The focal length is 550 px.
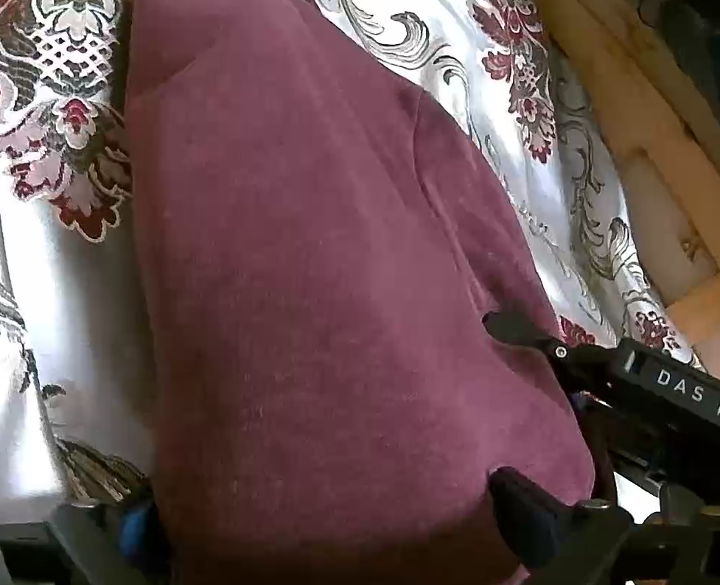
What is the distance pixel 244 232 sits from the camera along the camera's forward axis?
141 mm

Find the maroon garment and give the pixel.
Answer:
[320, 278]

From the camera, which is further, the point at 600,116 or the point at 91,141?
the point at 600,116

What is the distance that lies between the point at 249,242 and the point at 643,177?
48.7cm

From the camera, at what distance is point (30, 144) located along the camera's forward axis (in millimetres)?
159

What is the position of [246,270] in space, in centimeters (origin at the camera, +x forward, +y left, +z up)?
(13.7, 2.8, 0.6)

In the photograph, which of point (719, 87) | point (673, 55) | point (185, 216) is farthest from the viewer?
point (673, 55)

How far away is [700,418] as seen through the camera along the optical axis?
0.596ft

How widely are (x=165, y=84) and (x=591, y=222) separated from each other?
0.40 metres

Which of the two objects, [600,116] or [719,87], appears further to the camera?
[600,116]

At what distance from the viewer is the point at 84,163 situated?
17.1 cm

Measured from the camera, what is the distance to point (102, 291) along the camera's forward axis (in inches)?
6.29

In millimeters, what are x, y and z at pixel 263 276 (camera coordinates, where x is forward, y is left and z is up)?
(137, 24, 4)

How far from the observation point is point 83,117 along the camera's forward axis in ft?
0.57

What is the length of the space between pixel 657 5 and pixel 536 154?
0.708 feet

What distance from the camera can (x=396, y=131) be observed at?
0.24 m

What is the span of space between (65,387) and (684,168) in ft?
1.77

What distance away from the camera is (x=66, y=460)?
128 millimetres
